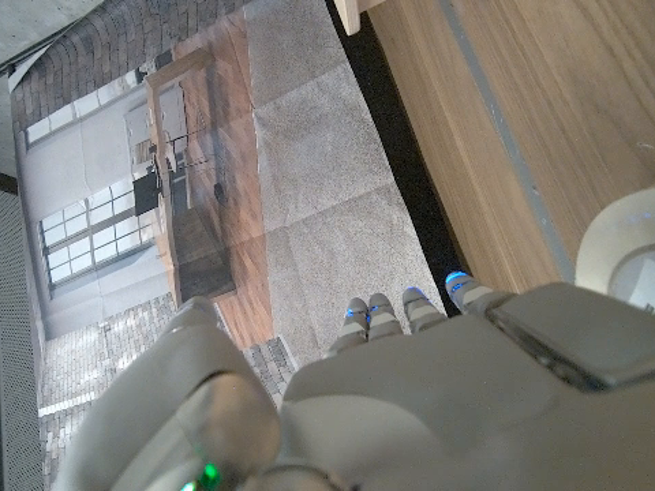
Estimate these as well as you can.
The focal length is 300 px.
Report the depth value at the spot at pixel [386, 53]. Roughly 56 cm.
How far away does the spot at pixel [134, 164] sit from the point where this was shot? Close to 60 cm.
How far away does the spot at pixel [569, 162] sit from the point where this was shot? Roughly 22 cm.
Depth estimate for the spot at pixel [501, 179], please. Roughly 31 cm.
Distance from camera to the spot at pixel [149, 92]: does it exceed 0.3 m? yes
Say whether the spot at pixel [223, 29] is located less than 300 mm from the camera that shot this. no
